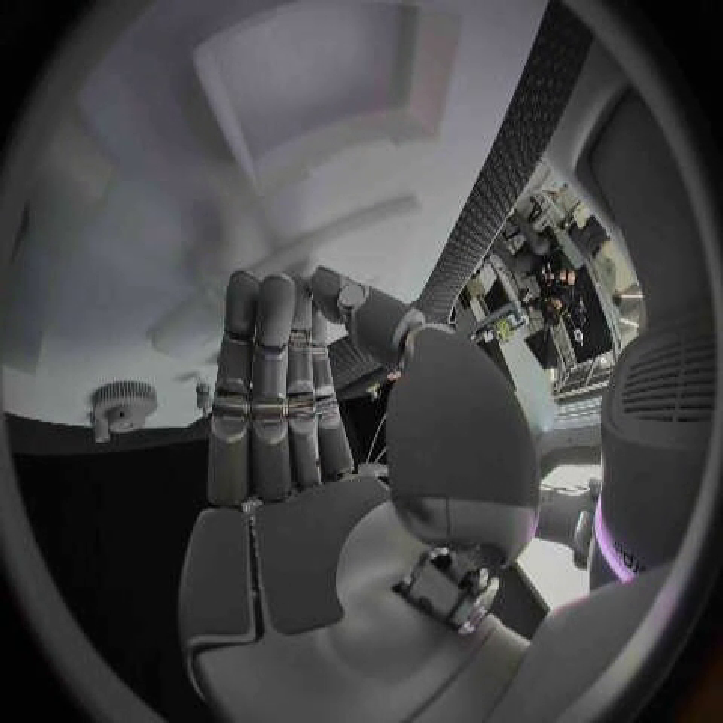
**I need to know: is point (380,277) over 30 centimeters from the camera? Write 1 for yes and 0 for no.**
0

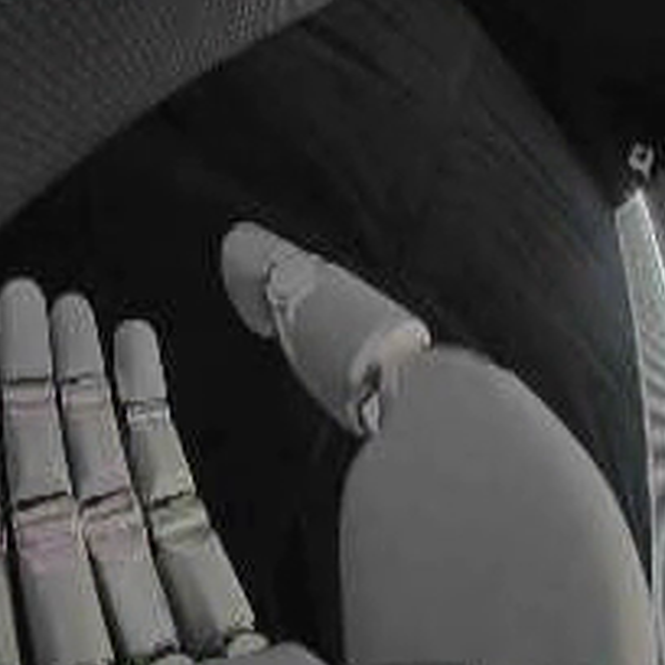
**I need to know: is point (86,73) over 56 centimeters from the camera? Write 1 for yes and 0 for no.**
0

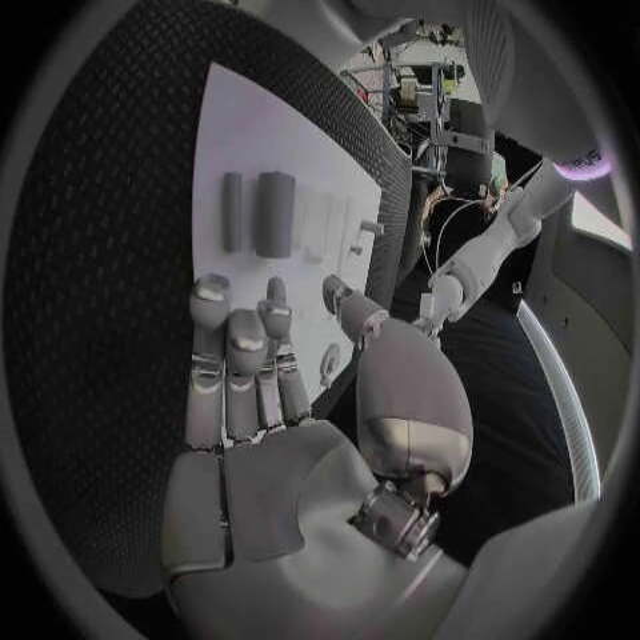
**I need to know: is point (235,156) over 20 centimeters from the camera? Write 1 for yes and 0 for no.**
0

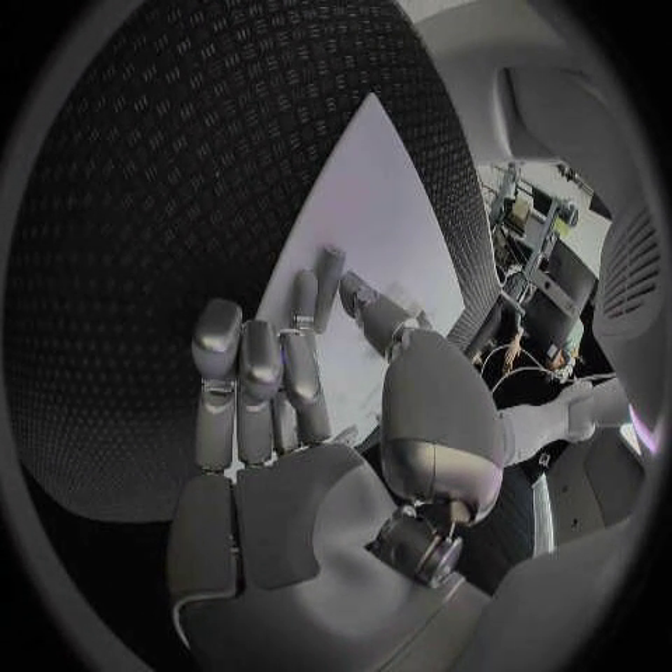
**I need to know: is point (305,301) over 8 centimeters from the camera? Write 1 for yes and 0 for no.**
1

